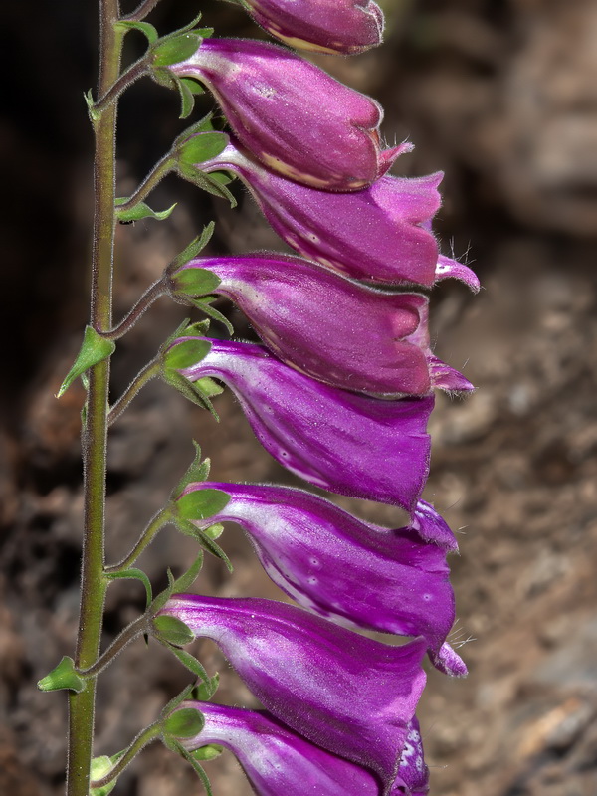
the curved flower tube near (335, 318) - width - 0.016 meters.
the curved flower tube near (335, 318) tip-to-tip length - 0.048 meters.
